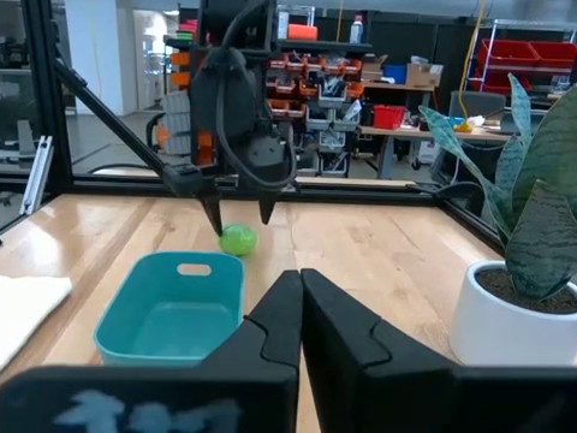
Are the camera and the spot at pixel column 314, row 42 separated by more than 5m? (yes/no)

No

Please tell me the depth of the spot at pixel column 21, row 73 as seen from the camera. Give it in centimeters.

About 260.1cm

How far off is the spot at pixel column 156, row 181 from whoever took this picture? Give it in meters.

About 0.722m

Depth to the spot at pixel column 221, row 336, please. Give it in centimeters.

About 35.3cm

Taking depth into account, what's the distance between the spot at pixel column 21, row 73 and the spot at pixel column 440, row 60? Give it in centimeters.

About 347.0cm

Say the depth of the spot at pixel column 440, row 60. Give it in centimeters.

About 367.7cm

